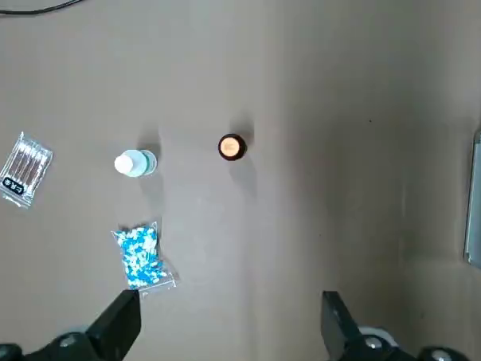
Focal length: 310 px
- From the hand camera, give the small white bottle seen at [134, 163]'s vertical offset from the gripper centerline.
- 5.8 centimetres up
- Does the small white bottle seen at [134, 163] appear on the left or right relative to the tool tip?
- left
